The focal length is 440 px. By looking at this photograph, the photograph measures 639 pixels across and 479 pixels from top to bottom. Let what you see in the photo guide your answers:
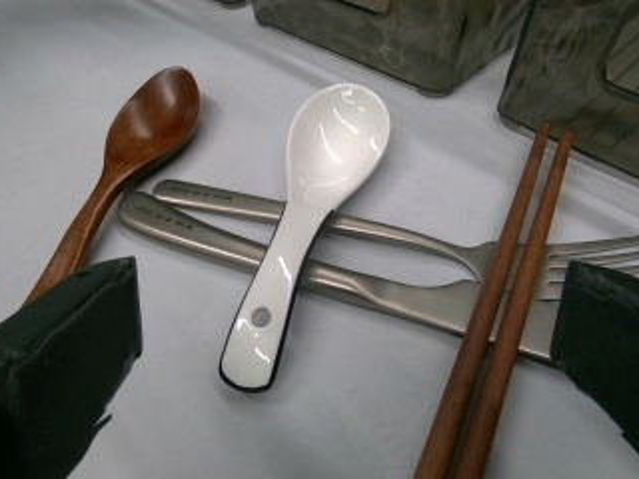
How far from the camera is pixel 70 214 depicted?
0.181 meters

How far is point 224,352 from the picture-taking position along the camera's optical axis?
12.6 centimetres

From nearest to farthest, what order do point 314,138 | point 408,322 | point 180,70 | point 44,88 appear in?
point 408,322, point 314,138, point 180,70, point 44,88

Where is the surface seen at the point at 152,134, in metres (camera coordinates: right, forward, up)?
(-0.076, 0.194, 0.048)

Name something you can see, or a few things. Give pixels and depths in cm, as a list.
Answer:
- white ceramic spoon (308, 200): 15.9 cm
- wooden spoon (126, 150): 18.8 cm

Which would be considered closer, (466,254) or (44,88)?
(466,254)

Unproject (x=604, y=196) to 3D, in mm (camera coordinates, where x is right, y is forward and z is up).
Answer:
(109, 170, 17)

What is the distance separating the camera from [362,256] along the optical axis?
15.8 centimetres

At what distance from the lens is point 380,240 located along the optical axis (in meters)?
0.160

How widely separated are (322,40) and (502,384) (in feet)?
0.677

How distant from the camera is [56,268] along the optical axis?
0.494 ft

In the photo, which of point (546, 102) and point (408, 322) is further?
point (546, 102)

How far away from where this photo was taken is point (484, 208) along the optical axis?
0.170 m

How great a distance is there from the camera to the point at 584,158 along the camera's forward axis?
0.597ft

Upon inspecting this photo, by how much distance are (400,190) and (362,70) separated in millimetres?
94

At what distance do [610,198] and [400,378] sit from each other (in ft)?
0.366

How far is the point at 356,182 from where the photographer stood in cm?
16.8
